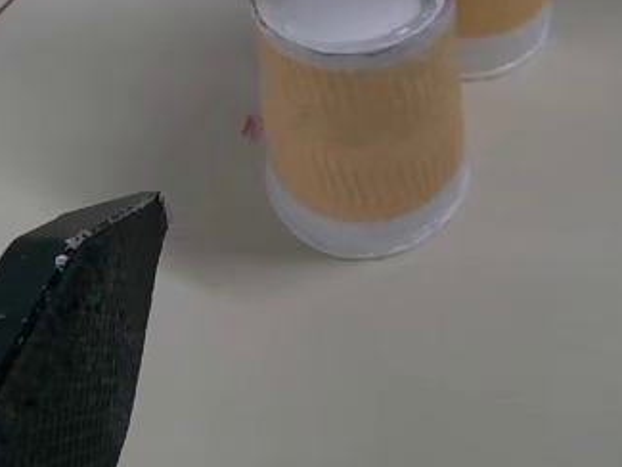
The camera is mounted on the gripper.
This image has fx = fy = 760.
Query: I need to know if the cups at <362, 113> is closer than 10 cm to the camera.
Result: No.
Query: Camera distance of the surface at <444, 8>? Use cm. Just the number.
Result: 18.7
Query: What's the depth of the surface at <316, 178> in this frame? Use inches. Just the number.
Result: 8.6
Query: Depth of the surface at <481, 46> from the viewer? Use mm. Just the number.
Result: 262
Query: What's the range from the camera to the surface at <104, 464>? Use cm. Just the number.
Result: 8.0
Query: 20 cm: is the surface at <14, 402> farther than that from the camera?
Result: No.
